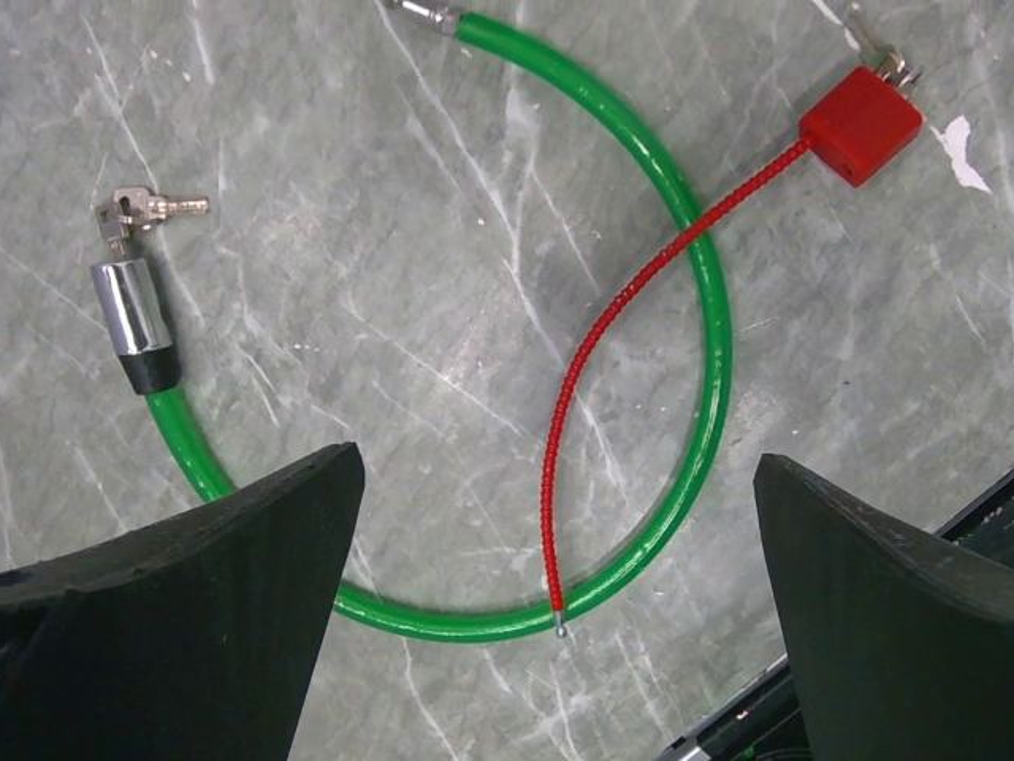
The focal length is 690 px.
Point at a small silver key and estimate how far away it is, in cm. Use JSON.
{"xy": [146, 206], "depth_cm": 29.6}
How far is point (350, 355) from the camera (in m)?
0.308
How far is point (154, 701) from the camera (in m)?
0.079
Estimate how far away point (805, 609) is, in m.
0.116
